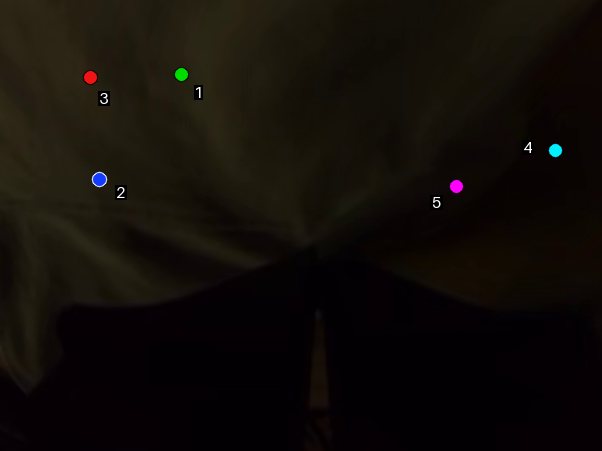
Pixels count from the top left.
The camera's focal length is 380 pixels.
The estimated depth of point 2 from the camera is 0.091 m.
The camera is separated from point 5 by 0.078 m.
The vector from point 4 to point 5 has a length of 0.026 m.
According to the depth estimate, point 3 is 0.072 m from the camera.
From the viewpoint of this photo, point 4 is 0.070 m away.
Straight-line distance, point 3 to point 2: 0.029 m.
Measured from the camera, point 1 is 0.070 m away.
